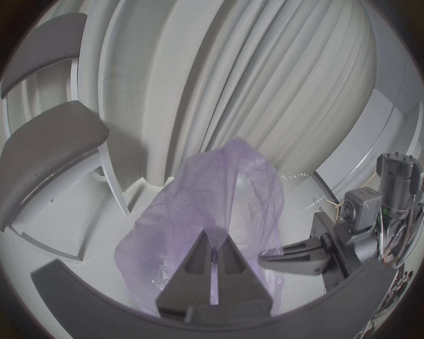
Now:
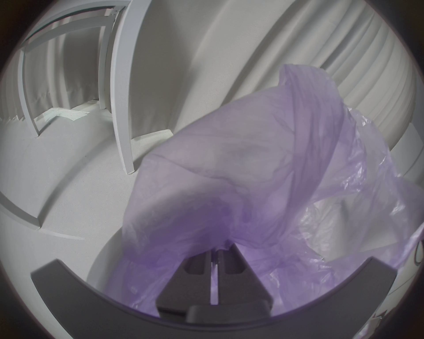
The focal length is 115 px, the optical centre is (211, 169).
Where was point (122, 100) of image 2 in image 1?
[117, 190]
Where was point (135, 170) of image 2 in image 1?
[130, 212]
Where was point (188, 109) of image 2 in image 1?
[149, 168]
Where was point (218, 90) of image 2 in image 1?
[161, 158]
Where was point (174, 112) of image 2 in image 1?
[142, 169]
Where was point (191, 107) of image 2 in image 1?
[151, 167]
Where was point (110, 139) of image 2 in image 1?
[109, 195]
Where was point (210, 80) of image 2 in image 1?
[155, 153]
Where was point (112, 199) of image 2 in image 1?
[123, 231]
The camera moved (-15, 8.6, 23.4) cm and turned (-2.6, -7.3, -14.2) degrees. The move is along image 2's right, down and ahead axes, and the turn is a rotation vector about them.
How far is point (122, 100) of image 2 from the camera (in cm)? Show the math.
Match in image 1: (117, 190)
Lens distortion: too large to triangulate
Depth by eye ≈ 13.3 cm
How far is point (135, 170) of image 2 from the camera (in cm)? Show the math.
Match in image 1: (130, 212)
Lens distortion: too large to triangulate
Depth by eye ≈ 29.9 cm
